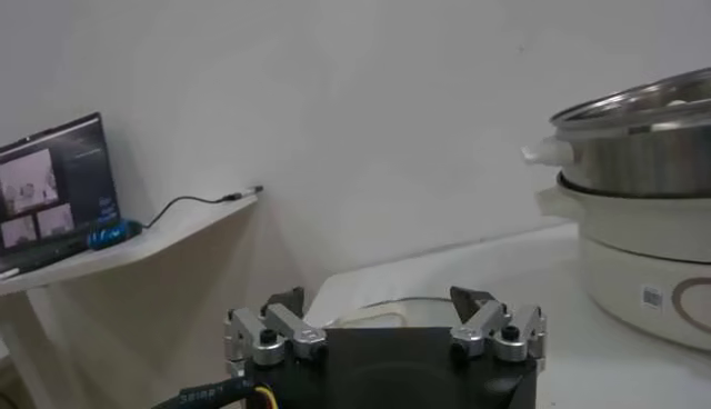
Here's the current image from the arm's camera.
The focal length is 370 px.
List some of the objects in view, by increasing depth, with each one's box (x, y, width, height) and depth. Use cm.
stainless steel steamer pot: [522, 68, 189, 130]; 28.1 cm
white electric cooker: [522, 69, 189, 281]; 29.9 cm
black laptop: [0, 113, 120, 160]; 80.0 cm

